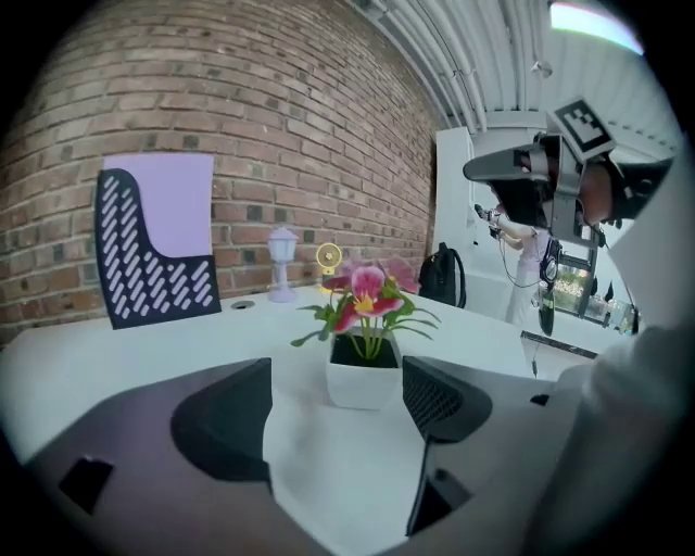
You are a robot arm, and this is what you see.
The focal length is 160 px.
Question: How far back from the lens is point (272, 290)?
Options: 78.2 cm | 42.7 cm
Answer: 42.7 cm

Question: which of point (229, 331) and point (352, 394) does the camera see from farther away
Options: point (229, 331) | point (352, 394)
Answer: point (229, 331)

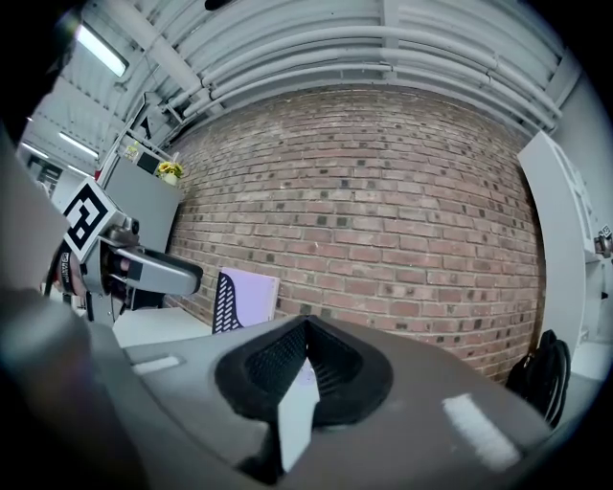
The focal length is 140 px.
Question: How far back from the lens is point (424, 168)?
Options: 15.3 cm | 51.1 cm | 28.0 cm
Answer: 51.1 cm

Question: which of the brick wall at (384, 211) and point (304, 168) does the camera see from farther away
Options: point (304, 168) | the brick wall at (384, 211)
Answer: point (304, 168)

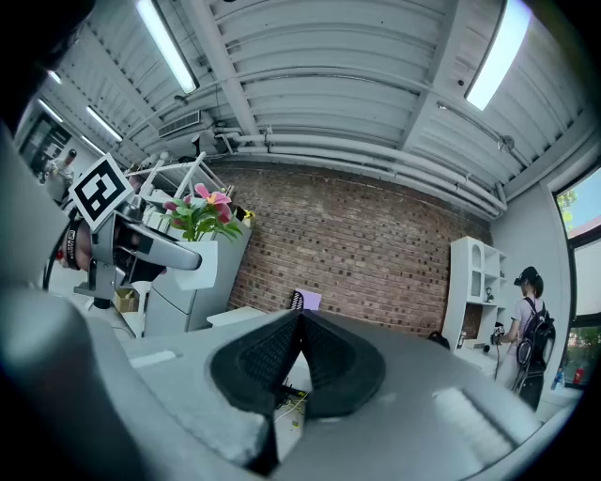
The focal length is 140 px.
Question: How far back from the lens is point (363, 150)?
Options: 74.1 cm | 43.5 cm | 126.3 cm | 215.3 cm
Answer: 126.3 cm

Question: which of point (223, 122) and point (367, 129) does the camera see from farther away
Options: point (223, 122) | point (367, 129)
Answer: point (223, 122)

